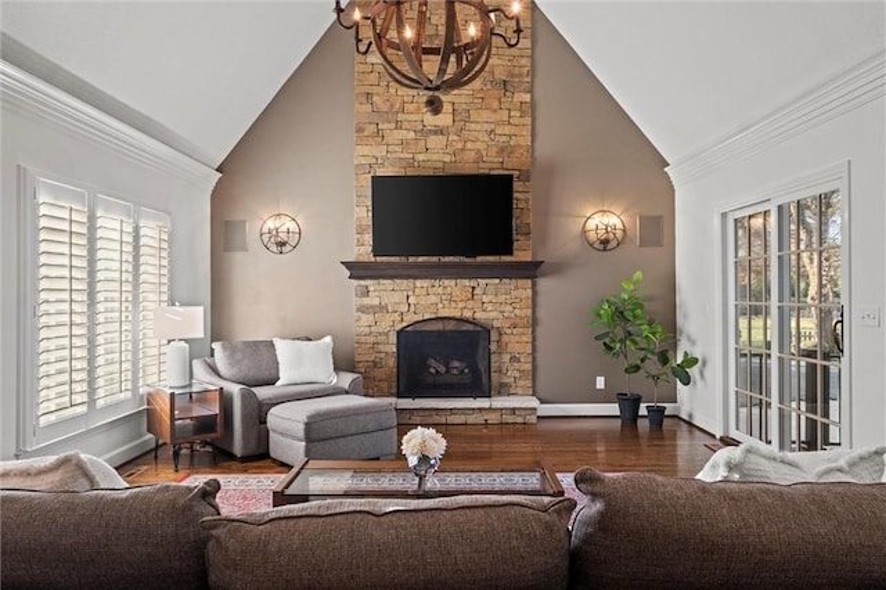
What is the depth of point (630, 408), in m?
6.109
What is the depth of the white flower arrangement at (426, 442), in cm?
305.4
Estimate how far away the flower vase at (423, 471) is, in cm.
307.8
